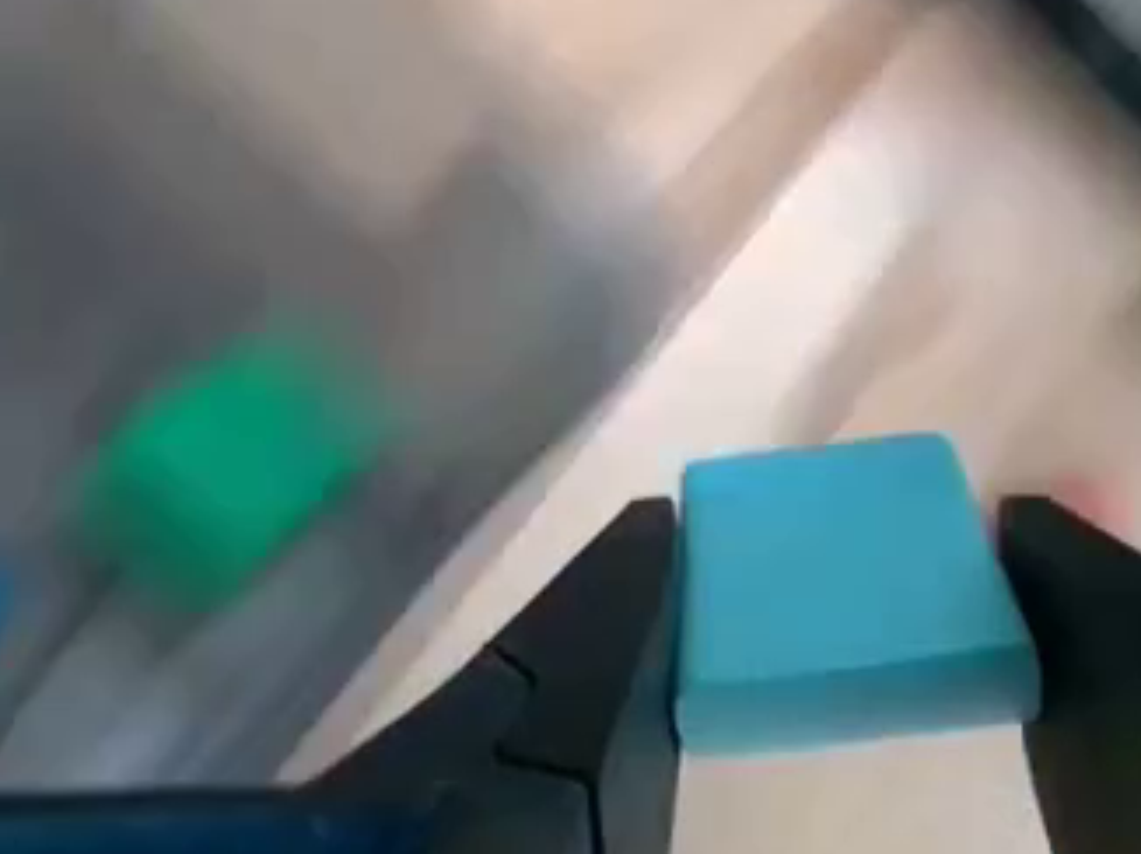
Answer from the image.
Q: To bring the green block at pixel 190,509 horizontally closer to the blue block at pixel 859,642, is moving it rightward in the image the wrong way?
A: No
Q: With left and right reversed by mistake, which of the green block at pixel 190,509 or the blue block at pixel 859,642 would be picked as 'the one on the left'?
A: The blue block
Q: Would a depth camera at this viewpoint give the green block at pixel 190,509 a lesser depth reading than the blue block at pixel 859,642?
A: No
